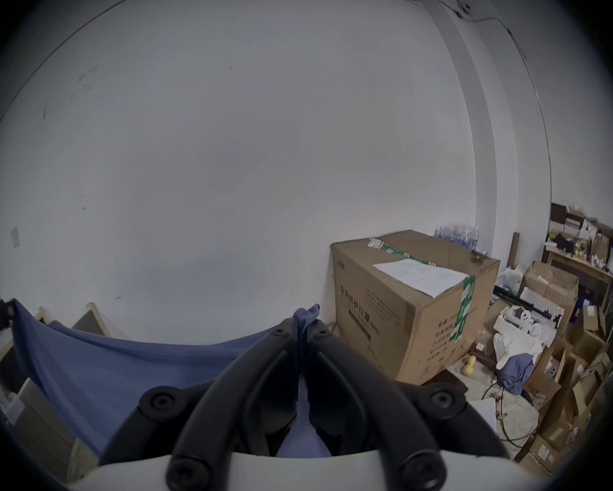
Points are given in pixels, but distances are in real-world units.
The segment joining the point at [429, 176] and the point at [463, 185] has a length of fifty centimetres.
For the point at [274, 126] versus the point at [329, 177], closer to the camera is the point at [274, 126].
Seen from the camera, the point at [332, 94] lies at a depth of eighty-three centimetres.
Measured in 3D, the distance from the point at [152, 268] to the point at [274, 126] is ninety-seven centimetres.
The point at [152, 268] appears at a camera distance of eighty-four centimetres.
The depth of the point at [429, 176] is one hundred thirteen centimetres.
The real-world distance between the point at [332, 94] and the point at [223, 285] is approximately one hundred eighteen centimetres.
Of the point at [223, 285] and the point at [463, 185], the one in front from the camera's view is the point at [223, 285].
